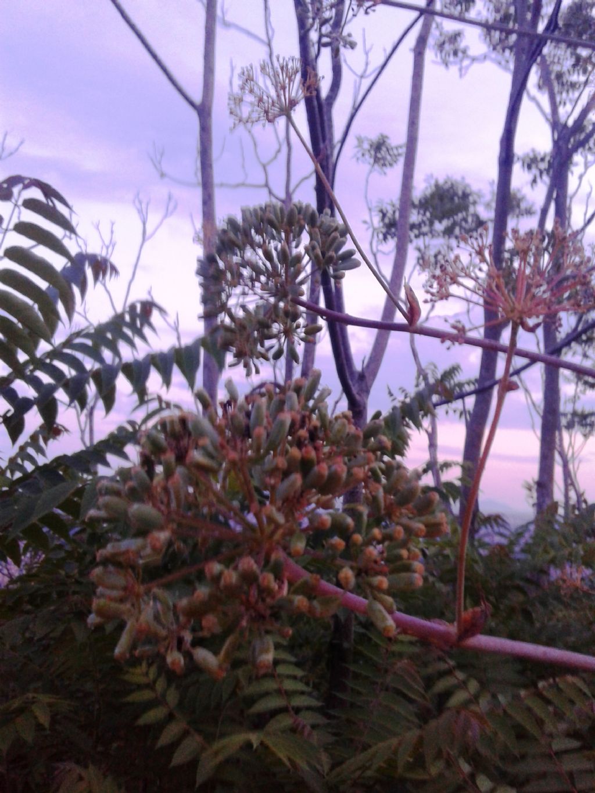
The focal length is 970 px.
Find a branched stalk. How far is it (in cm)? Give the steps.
Location: (477, 479)
Endpoints: (458, 634), (513, 322)
Size in the image = √((513 − 458)² + (634 − 322)²) = 317 px
Actual size ≈ 7.8 cm
Distance from the camera = focal length × actual size ÷ size in the image = 970 × 7.8 ÷ 317 = 23.9 cm
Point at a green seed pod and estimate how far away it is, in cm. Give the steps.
Location: (121, 550)
Endpoints: (97, 556), (145, 543)
Size in the image = √((145 − 97)² + (556 − 543)²) = 50 px
Actual size ≈ 1.3 cm
Distance from the camera = focal length × actual size ÷ size in the image = 970 × 1.3 ÷ 50 = 25.2 cm
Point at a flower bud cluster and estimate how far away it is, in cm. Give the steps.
Location: (255, 523)
Endpoints: (97, 587), (405, 469)
Size in the image = √((405 − 97)² + (587 − 469)²) = 330 px
Actual size ≈ 8.7 cm
Distance from the camera = focal length × actual size ÷ size in the image = 970 × 8.7 ÷ 330 = 25.6 cm
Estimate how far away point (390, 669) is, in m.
0.34
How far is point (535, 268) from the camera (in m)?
0.29
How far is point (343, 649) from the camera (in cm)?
38.9
